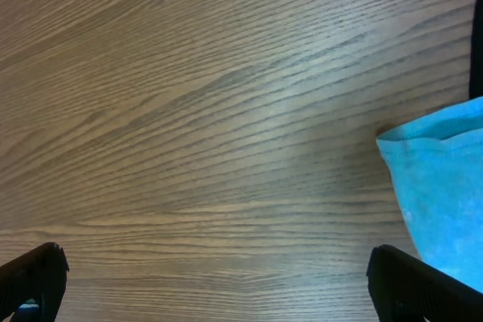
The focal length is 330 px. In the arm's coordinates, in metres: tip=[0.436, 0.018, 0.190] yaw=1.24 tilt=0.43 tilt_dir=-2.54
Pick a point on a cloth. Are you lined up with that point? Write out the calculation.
Cloth: at (451, 153)
Going straight down, the gripper lands at: (298, 146)
Error right in the picture ~ 0.107 m
Error up in the picture ~ 0.004 m
Picture right, in the arm's axes = (cos(yaw), sin(yaw)) = (cos(1.24), sin(1.24)) = (0.325, 0.946)
Picture up, in the arm's axes = (-sin(yaw), cos(yaw)) = (-0.946, 0.325)
Move = error right * picture right + error up * picture up = 0.107 * (0.325, 0.946) + 0.004 * (-0.946, 0.325) = (0.031, 0.103) m
Target = tip + move = (0.436, 0.018) + (0.031, 0.103) = (0.467, 0.121) m
Distance to move = sqrt(0.031**2 + 0.103**2) = 0.108 m
Lined up (within 0.02 m)? 0.108 >= 0.02, so no
